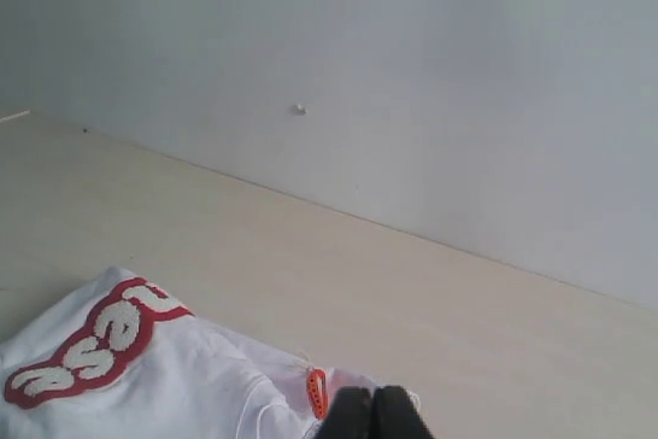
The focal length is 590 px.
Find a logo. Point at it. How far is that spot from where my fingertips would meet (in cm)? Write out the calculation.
Where the fingertips would meet: pixel (366, 425), depth ≈ 12.0 cm
Logo: pixel (115, 334), depth ≈ 51.4 cm
Forward = object depth - fingertip depth = 51.4 - 12.0 = 39.4 cm
Right of the fingertips ≈ -21.8 cm
Down from the fingertips ≈ 2.6 cm
Total distance = sqrt(forward^2 + right^2 + down^2) = sqrt(39.4^2 + (-21.8)^2 + 2.6^2) = 45.1 cm
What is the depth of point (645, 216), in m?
0.573
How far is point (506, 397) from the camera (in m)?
0.505
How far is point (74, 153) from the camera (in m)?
0.831
